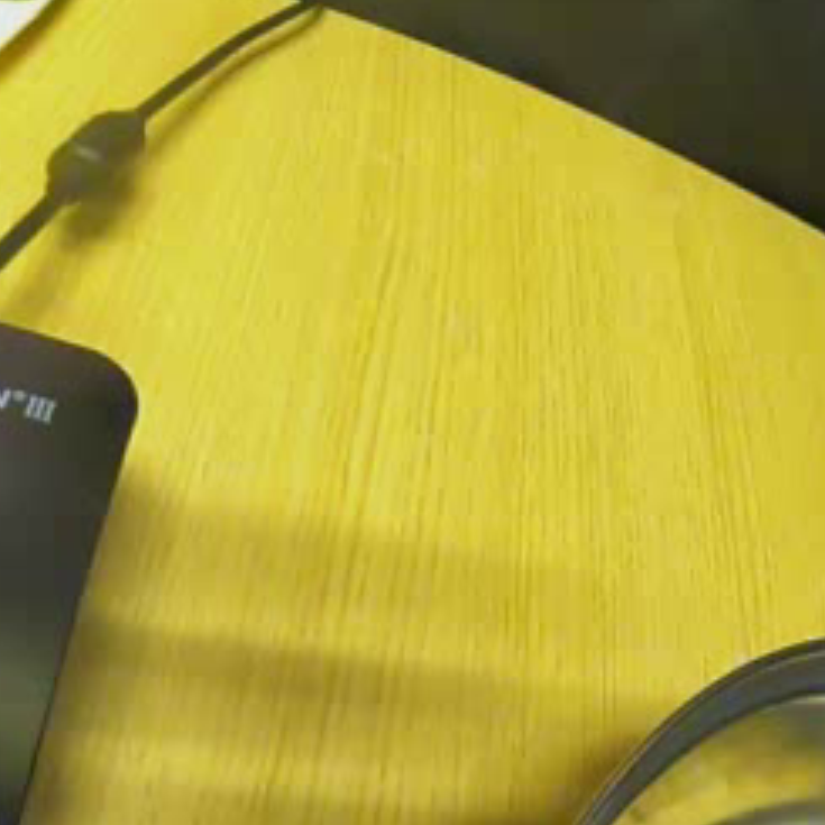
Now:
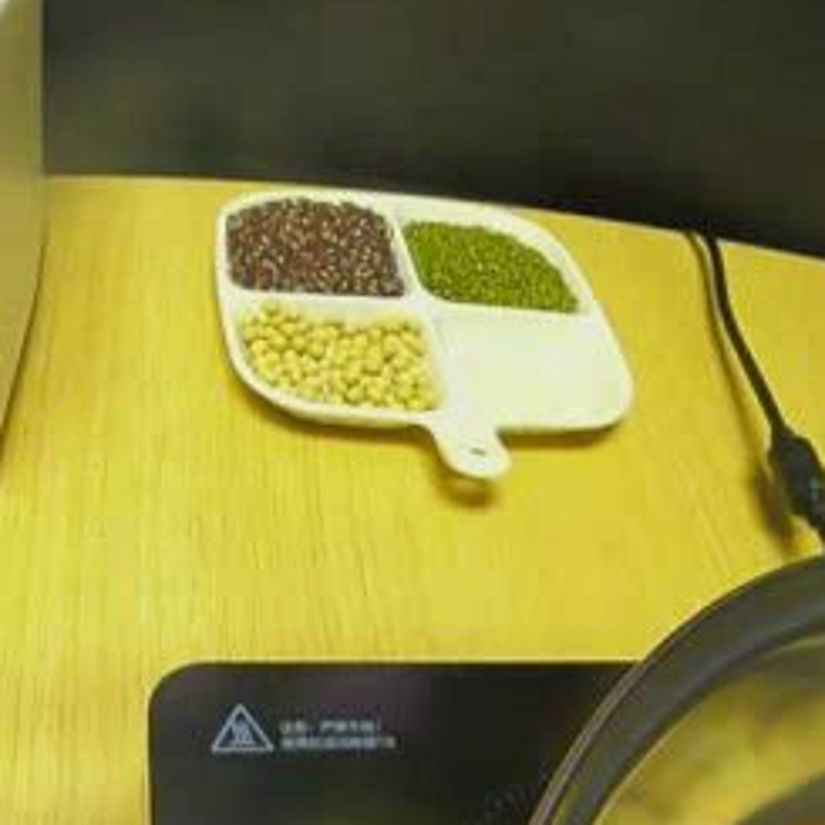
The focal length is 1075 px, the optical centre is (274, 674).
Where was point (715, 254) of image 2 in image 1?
[312, 18]
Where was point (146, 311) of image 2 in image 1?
out of view
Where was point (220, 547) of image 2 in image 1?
out of view
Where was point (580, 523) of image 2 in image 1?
out of view
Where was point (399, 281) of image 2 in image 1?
out of view
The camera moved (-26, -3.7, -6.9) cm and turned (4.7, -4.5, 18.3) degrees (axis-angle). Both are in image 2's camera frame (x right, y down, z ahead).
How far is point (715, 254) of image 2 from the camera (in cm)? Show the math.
Match in image 1: (312, 18)
Lens distortion: too large to triangulate
Depth ≈ 44.5 cm
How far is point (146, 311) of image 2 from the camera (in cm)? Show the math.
Match in image 1: out of view, so can't triangulate
Depth ≈ 37.4 cm
